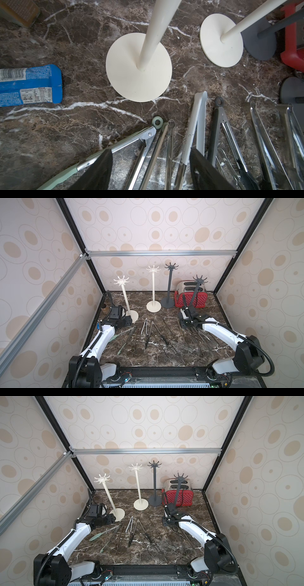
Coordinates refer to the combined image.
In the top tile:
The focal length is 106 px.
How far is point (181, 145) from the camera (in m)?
0.232
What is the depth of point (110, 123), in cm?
20.2
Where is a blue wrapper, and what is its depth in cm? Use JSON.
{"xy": [29, 85], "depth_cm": 16.8}
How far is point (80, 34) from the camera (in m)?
0.206
